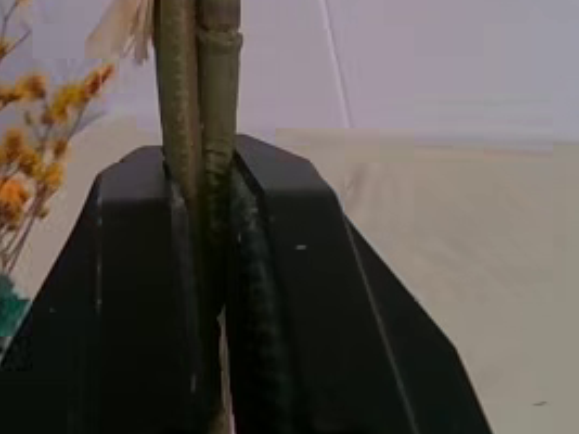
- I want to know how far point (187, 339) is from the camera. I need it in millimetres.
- About 66 millimetres.
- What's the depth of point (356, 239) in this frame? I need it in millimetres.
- About 76 millimetres.
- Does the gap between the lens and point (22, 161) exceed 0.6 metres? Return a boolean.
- False
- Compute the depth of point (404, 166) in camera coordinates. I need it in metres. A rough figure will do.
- About 0.74 metres.
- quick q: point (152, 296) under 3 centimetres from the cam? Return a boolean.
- False
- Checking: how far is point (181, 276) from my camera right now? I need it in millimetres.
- About 71 millimetres.
